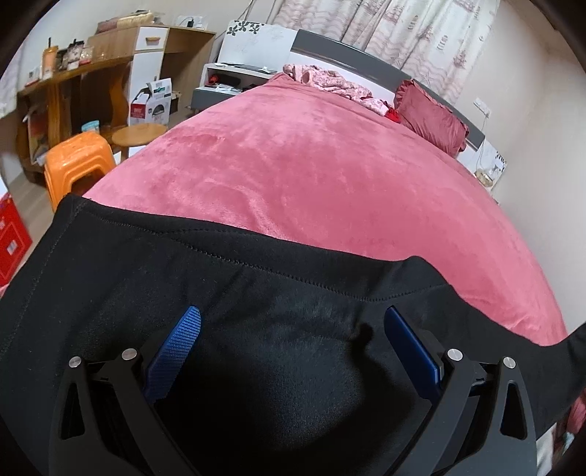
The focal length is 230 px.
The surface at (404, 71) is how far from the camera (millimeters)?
about 1198 millimeters
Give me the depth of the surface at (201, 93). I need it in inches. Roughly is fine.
about 47 inches
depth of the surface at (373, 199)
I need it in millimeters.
about 273 millimeters
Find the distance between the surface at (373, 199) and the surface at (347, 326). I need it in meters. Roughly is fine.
about 0.20 meters
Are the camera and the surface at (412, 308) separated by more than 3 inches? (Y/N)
Y
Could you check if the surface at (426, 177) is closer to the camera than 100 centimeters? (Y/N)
Y
